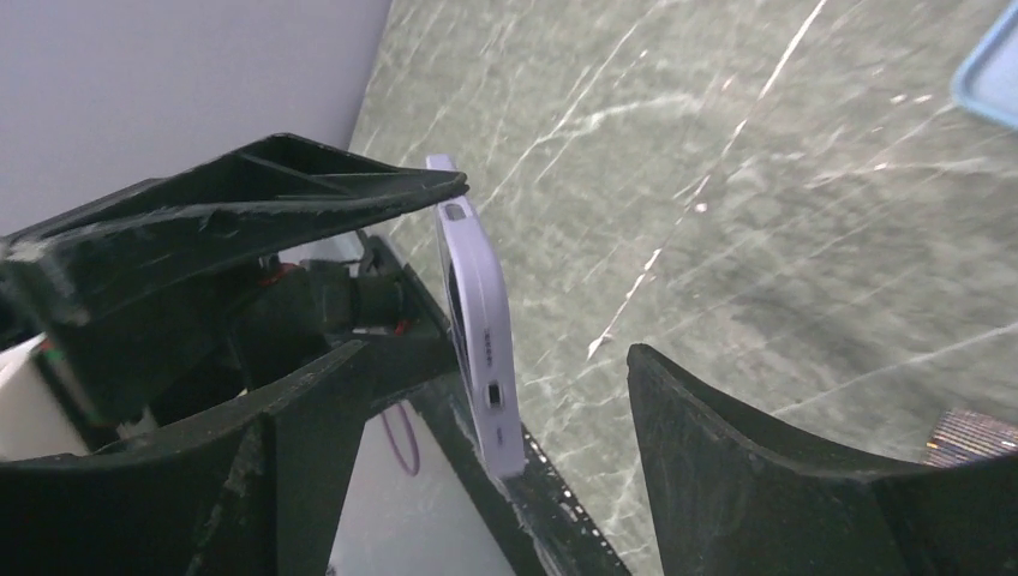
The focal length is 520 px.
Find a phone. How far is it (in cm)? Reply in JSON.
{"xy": [472, 269], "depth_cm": 13.3}
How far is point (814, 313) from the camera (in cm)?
30.6
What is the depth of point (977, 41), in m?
0.251
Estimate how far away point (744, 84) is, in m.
0.334
